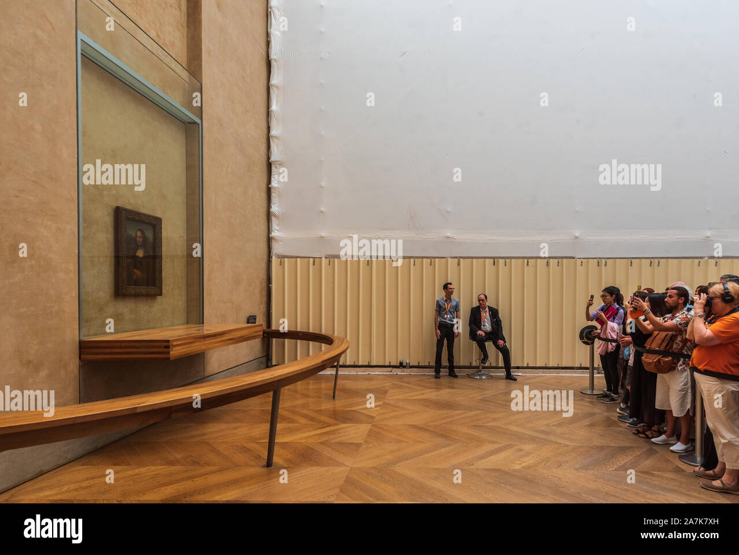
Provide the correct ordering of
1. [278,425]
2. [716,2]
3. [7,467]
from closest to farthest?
[7,467], [278,425], [716,2]

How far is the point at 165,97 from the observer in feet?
17.7

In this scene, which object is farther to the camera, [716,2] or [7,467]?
[716,2]

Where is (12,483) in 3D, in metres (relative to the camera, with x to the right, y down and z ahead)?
(-2.64, 1.52, 3.41)

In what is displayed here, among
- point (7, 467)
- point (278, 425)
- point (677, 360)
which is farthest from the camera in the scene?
point (278, 425)

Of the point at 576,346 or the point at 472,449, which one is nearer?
the point at 472,449

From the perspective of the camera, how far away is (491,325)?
26.5 ft

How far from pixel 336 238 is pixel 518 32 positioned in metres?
5.13

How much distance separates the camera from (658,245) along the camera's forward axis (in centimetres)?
839

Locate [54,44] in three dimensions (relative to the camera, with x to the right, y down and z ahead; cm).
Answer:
(-258, -191, 378)

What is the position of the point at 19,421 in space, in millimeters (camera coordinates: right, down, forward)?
(-1820, 748, 2402)

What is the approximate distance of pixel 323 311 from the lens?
28.6 ft

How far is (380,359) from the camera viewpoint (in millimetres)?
8687

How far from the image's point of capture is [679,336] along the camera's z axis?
4.22 metres

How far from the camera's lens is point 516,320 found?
8521 mm

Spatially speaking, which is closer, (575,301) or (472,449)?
(472,449)

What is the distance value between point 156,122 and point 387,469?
453 centimetres

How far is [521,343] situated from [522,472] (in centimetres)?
504

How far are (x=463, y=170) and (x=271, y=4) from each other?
4.83m

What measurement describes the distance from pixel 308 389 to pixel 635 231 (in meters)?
6.49

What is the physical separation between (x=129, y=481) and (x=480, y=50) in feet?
28.5

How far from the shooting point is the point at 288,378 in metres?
3.91

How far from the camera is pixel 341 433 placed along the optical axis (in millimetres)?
4810
